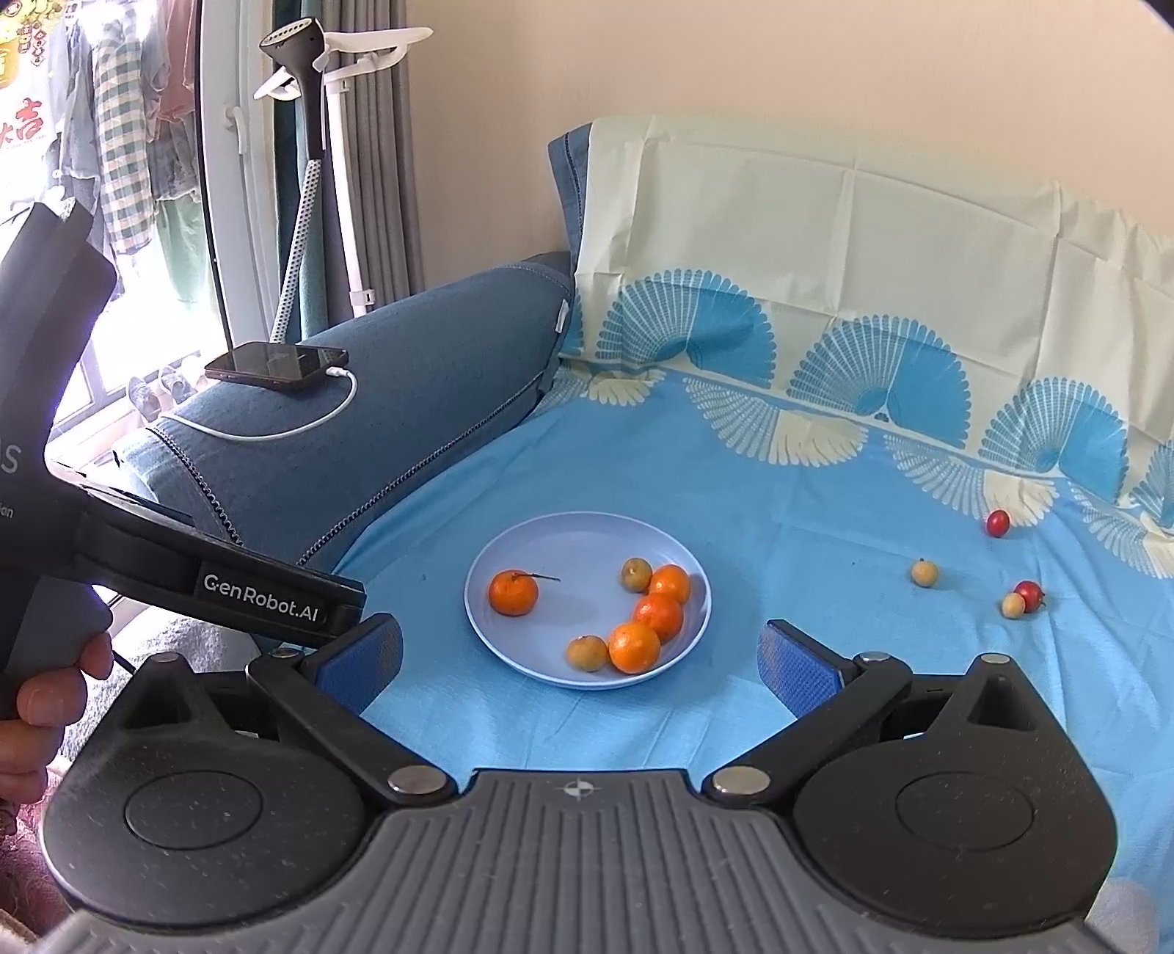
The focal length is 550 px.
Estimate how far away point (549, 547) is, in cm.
48.6
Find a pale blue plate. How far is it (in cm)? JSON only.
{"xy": [585, 551], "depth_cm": 48.6}
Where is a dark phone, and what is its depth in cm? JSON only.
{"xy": [258, 362], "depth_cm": 45.2}
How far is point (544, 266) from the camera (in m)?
0.84
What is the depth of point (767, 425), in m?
0.67
